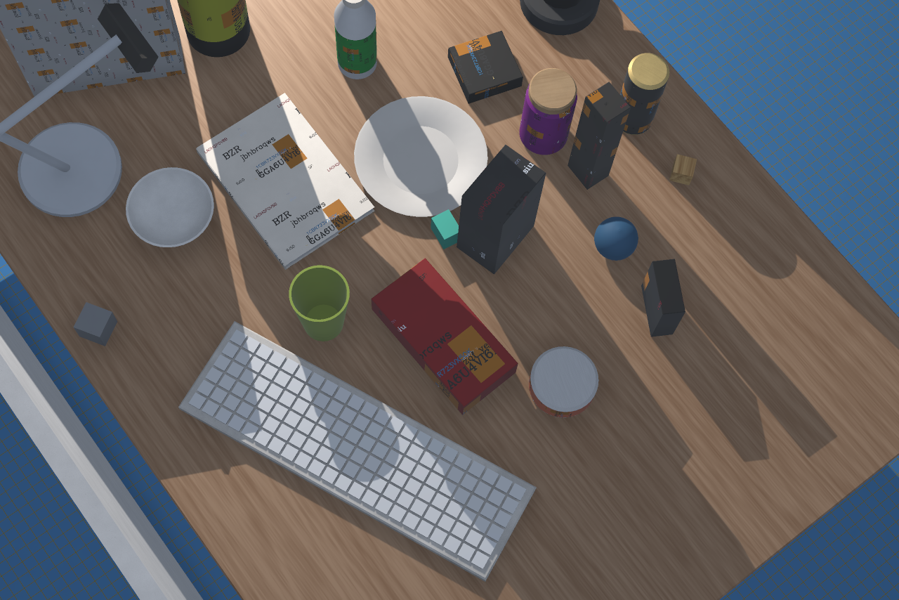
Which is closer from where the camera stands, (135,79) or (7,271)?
(135,79)

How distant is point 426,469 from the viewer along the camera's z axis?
172.6cm

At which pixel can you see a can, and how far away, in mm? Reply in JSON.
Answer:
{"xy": [563, 381], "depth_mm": 1752}

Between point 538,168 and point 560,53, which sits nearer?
point 538,168

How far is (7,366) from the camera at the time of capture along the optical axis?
136.5 cm

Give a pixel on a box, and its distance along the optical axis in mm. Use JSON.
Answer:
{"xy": [444, 336], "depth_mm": 1762}

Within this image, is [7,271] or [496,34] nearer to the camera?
[496,34]

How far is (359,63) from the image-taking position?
1.890 metres

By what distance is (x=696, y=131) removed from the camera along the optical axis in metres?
1.919

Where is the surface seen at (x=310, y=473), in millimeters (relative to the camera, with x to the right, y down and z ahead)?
(-169, 211, 1723)

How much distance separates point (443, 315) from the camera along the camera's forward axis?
1.772 metres

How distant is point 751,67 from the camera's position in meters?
2.921

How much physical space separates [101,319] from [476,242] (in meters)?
0.478

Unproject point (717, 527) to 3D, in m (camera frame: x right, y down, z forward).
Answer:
(0.328, 0.279, 1.731)

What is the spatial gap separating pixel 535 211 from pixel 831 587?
1.139 metres

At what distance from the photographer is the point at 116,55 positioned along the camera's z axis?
184.6 cm

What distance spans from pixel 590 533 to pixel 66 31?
2.960 feet

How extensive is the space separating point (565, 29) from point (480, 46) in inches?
4.82

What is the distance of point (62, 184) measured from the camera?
1.840 meters
